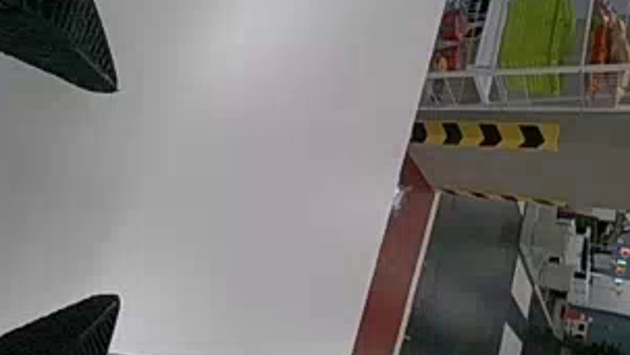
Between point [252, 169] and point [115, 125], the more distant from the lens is point [252, 169].
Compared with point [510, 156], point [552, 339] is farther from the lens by seven thousand one hundred millimetres.
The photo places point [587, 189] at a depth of two thousand four hundred eighty-one millimetres.
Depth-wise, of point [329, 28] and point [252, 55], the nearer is point [252, 55].
